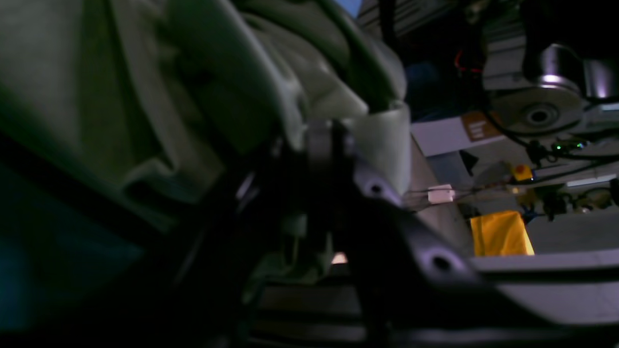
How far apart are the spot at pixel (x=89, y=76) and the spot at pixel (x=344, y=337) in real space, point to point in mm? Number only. 218
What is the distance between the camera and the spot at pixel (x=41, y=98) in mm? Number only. 99
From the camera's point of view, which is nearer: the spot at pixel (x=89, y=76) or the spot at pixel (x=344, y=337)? spot at pixel (x=89, y=76)
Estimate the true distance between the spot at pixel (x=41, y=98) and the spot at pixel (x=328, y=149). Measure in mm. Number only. 95
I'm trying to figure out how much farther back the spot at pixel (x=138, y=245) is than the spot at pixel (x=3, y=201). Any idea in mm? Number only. 24
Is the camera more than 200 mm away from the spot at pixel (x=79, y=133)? No.
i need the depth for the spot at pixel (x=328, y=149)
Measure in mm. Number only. 103
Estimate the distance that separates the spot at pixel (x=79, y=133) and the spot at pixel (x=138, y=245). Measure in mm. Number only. 47
